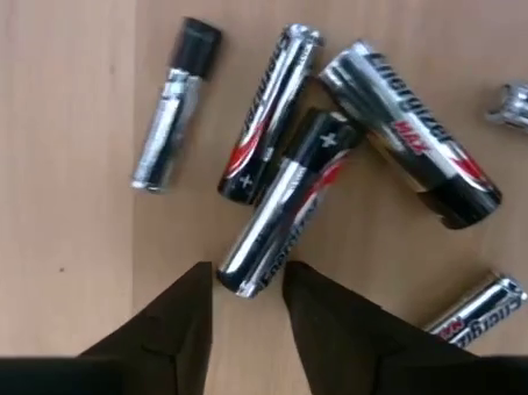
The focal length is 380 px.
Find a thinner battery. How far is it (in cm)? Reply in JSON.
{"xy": [326, 138], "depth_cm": 8.0}
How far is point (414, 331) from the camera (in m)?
0.07
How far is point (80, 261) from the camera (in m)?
0.11
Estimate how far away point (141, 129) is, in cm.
9.3
